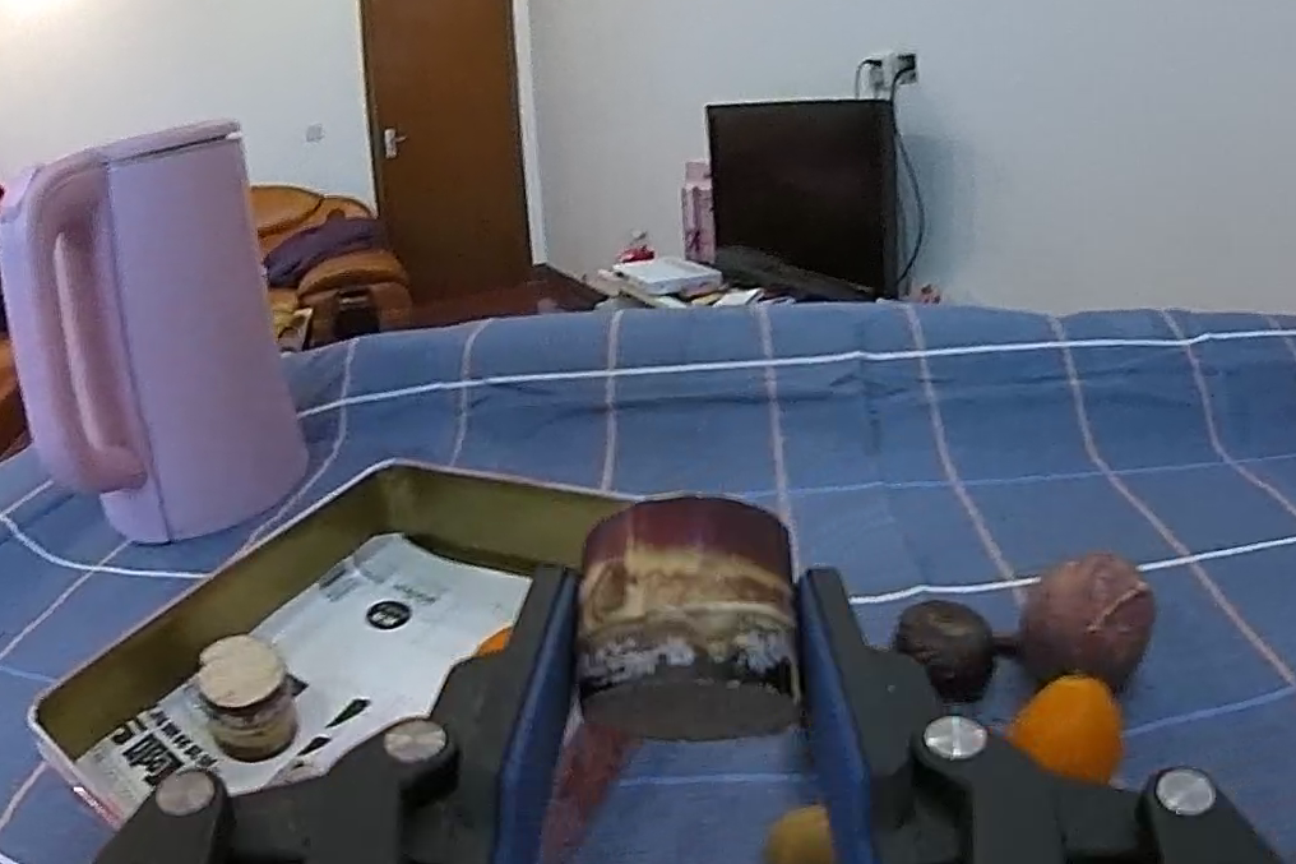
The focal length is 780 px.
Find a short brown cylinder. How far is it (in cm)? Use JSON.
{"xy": [689, 641], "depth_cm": 10.0}
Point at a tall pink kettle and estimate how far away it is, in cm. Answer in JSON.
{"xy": [129, 255], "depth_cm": 30.9}
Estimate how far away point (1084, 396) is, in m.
0.41
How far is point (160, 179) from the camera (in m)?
0.31
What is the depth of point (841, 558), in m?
0.32
